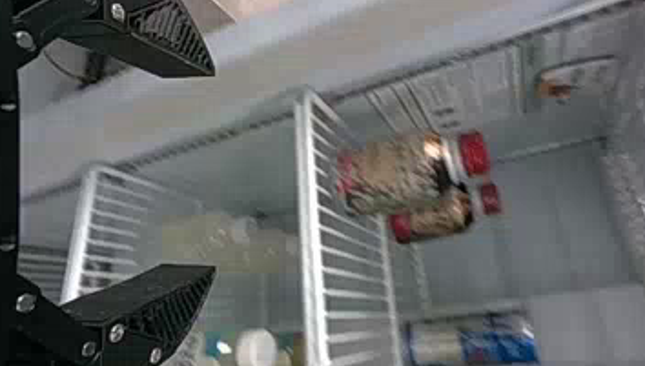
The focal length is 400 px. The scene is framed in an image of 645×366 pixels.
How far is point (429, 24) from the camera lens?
0.293m

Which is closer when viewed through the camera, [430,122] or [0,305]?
[0,305]

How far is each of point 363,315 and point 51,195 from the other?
47.0 centimetres

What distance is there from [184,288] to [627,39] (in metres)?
0.388

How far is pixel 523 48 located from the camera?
12.73 inches

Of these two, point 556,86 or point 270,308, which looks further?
point 270,308

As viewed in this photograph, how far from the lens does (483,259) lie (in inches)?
22.14

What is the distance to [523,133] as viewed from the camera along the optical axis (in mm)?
481

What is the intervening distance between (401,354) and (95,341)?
0.365 m

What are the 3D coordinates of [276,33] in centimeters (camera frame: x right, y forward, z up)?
(-3.6, 30.8, 11.7)

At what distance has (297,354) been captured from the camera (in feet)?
1.579

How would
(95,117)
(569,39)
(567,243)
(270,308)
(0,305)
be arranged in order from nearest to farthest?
(0,305)
(569,39)
(95,117)
(567,243)
(270,308)

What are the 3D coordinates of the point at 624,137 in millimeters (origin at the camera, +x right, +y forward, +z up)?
(345, 425, 52)

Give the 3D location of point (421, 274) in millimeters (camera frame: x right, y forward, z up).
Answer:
(149, 586, -136)

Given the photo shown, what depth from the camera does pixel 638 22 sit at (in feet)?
0.970

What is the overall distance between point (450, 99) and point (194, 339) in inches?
13.77

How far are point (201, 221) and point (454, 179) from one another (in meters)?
0.296

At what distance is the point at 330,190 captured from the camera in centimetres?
34.6

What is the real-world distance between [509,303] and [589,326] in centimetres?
9.5

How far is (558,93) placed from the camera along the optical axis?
38.5 centimetres

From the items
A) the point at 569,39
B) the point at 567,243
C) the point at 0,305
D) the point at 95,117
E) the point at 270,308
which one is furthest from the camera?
the point at 270,308

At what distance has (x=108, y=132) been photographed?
0.419 metres
